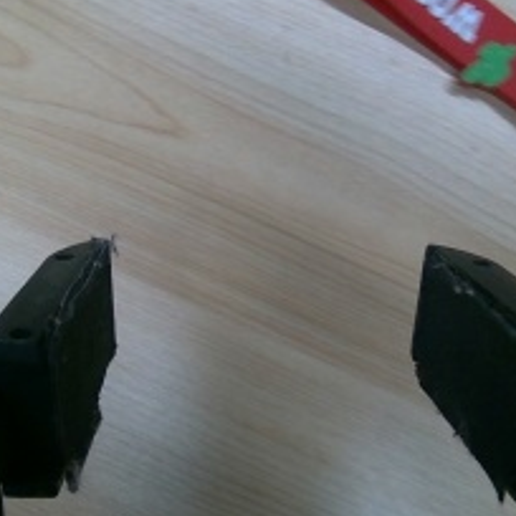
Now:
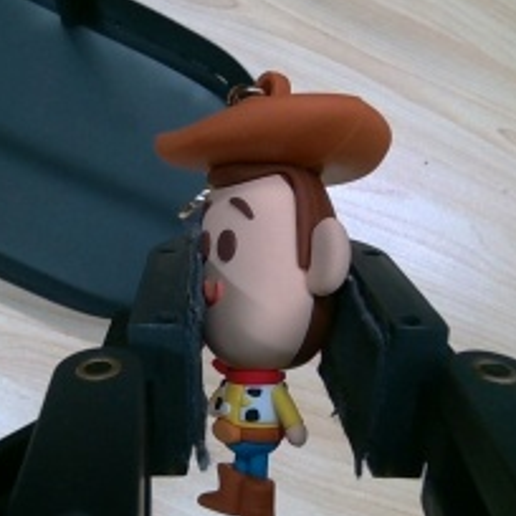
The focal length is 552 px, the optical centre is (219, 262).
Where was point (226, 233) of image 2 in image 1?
moved
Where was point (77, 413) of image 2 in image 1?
on the gripper
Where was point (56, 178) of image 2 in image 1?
out of view
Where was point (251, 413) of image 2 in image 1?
moved
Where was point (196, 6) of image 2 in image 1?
out of view
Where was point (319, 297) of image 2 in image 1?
moved
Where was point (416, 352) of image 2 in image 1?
on the gripper
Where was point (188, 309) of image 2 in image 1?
on the gripper
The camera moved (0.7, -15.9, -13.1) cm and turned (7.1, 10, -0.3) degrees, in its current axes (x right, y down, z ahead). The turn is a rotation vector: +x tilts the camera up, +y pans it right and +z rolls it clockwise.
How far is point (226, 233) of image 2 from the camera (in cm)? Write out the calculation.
Same point in image 1: it moved, so can't triangulate
Depth by eye ≈ 9.6 cm
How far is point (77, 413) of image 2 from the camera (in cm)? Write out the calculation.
Same point in image 1: it moves with the camera, so can't triangulate
Depth by eye ≈ 6.4 cm
